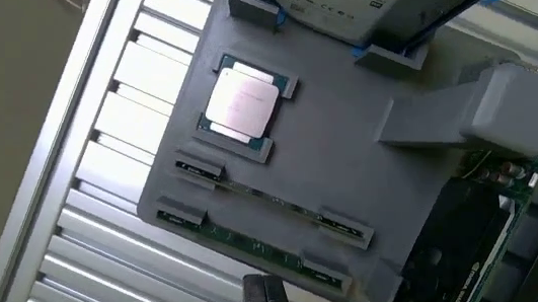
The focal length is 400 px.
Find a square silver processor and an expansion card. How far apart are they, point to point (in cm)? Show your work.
Square silver processor: at (241, 104), depth ≈ 27.0 cm
Expansion card: at (460, 233), depth ≈ 22.8 cm
Offset across the image ≈ 14.9 cm
Depth offset = 27.0 - 22.8 = 4.2 cm
Straight-line distance = sqrt(offset across the image^2 + depth offset^2) = sqrt(14.9^2 + 4.2^2) = 15.5 cm
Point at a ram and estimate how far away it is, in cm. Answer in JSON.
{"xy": [252, 245], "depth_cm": 28.1}
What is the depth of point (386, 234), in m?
0.29
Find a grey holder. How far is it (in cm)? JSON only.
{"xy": [332, 146], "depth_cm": 28.4}
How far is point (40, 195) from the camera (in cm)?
30.6
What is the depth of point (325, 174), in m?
0.29
